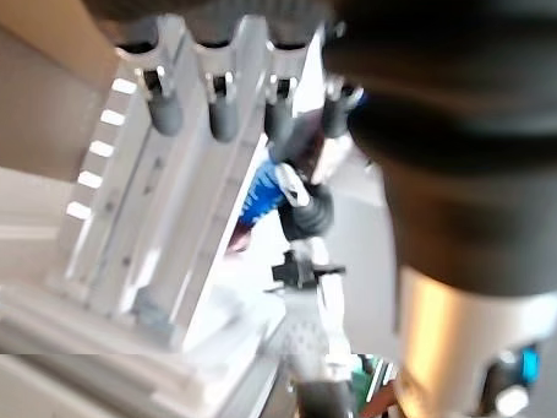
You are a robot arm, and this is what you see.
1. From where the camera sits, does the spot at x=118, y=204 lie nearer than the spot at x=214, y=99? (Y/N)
N
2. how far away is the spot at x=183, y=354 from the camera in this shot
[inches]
11.6
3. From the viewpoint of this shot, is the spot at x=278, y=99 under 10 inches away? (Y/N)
Y
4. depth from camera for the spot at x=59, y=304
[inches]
12.4
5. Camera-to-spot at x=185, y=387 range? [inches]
10.2
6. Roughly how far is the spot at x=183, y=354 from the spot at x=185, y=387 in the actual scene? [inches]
1.5
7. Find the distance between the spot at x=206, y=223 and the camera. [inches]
12.6
